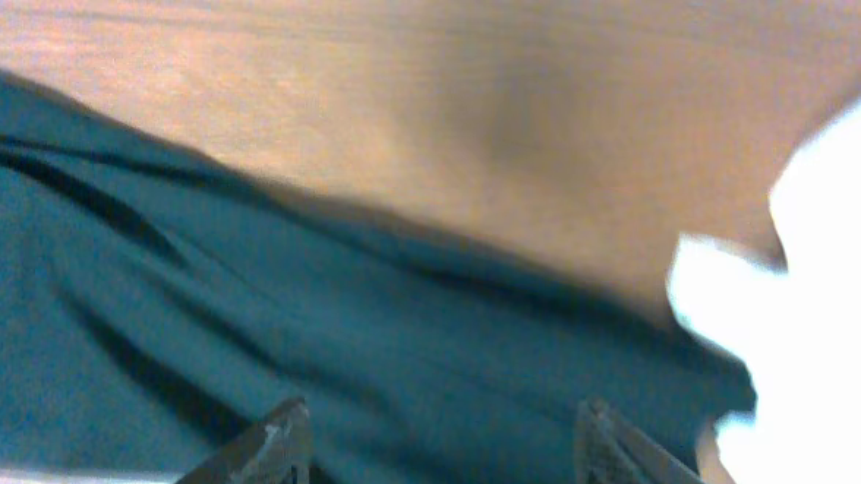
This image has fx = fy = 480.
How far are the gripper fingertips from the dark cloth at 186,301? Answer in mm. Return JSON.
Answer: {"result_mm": 180}
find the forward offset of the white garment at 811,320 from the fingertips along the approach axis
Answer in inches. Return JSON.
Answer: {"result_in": 4.9}
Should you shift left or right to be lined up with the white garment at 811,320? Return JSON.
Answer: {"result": "right"}
